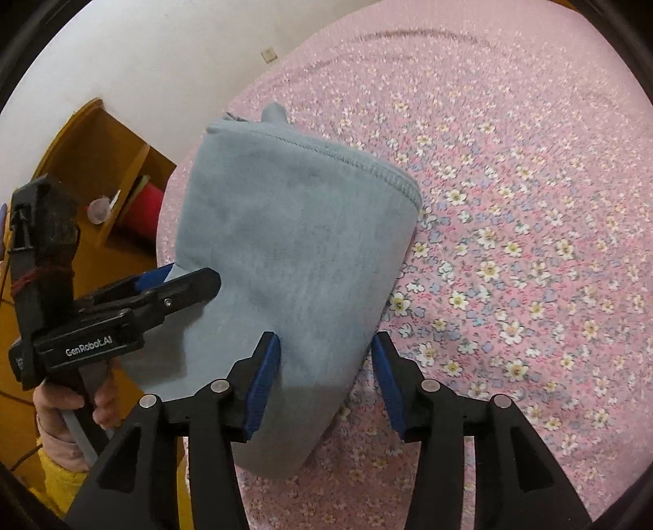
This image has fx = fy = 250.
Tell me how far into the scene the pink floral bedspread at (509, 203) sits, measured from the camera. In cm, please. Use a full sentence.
Measured from the camera, the pink floral bedspread at (509, 203) is 9.1 centimeters away.

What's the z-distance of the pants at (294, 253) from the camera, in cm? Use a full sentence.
The pants at (294, 253) lies at roughly 10.8 centimeters from the camera.

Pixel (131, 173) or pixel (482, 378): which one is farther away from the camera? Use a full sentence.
As for pixel (131, 173) and pixel (482, 378), the farther away is pixel (131, 173).

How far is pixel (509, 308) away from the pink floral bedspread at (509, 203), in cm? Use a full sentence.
The segment joining pixel (509, 308) and the pink floral bedspread at (509, 203) has a length of 5.0 centimeters.

